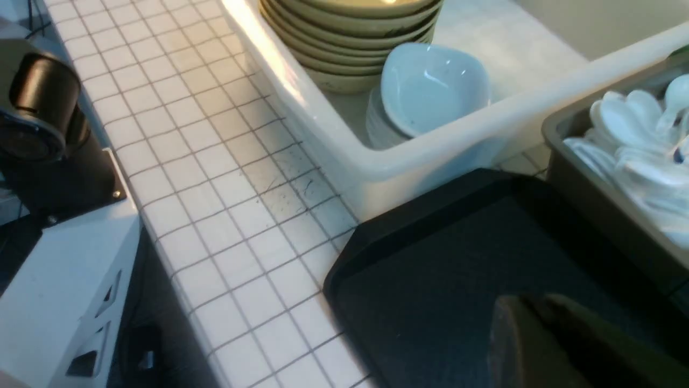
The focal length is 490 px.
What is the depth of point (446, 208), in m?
0.506
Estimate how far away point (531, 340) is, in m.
0.096
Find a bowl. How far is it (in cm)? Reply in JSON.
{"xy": [434, 82], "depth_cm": 56.8}
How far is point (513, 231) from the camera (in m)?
0.520
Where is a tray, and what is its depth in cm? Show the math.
Pixel: (489, 238)
Endpoints: (326, 296), (628, 261)
Apparent span = sqrt((628 - 326)**2 + (296 - 261)**2) = 304 px
Actual span ~ 30.8 cm
Depth = focal length * actual span / apparent span = 490 * 30.8 / 304 = 49.6 cm
